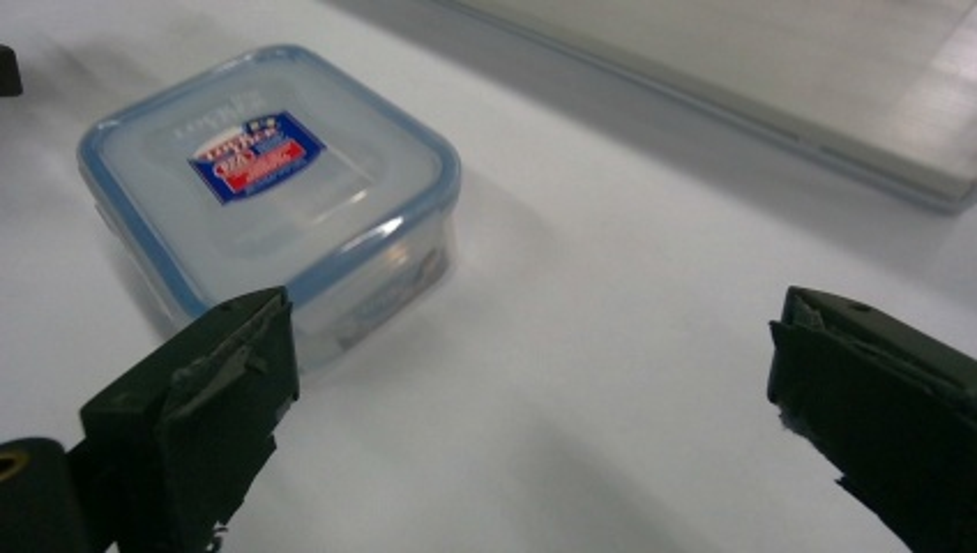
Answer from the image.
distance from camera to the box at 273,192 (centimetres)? approx. 15.1 cm
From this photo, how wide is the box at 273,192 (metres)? approx. 0.095 m
